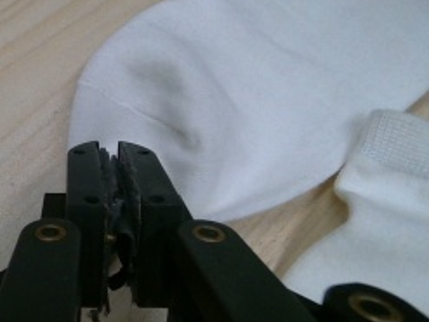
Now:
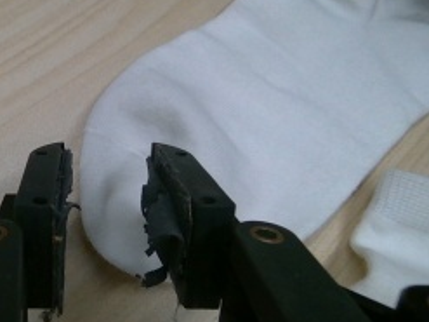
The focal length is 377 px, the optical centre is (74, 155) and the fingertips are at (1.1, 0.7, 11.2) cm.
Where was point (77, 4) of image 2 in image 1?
out of view
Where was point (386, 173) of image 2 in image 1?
[374, 114]
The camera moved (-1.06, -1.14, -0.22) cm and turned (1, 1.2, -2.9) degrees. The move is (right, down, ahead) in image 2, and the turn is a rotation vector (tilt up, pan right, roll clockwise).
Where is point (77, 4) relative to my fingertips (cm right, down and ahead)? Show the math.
Same point in image 1: out of view, so can't triangulate
Depth by eye ≈ 15.9 cm
Right of the camera = (x − centre x) × depth / focal length = (77 − 74) × 15.9 / 377 = 0.1 cm
Down from the camera = (y − centre y) × depth / focal length = (4 − 155) × 15.9 / 377 = -6.4 cm
Offset = (right, down, depth) − fingertips = (0.1, -6.4, 15.9) − (1.1, 0.7, 11.2) = (-1.0, -7.1, 4.7) cm
Between the fingers? no
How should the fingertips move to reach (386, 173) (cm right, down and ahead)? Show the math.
Same point in image 1: (374, 114)
Lens distortion: small
Corrected for the turn = (374, 114) rotated by (-1, -1.2, 2.9) degrees = (362, 136)
Parallax in y = 136 − 173 = -37 px
Pixels from centre = 136 − 155 = -19 px
Depth = (focal length × move down − pixels from centre × move ahead) / parallax = (377 × (-1.14) − (-19) × (-0.22)) / (-37) = (-429.78 − 4.18) / (-37) = -433.96 / (-37) = 11.7 cm
Right of the camera = (x − centre x) × depth / focal length = (386 − 74) × 11.7 / 377 = 9.7 cm
Down from the camera = (y − centre y) × depth / focal length = (173 − 155) × 11.7 / 377 = 0.6 cm
Offset = (right, down, depth) − fingertips = (9.7, 0.6, 11.7) − (1.1, 0.7, 11.2) = (8.6, -0.1, 0.5) cm
Between the fingers? no
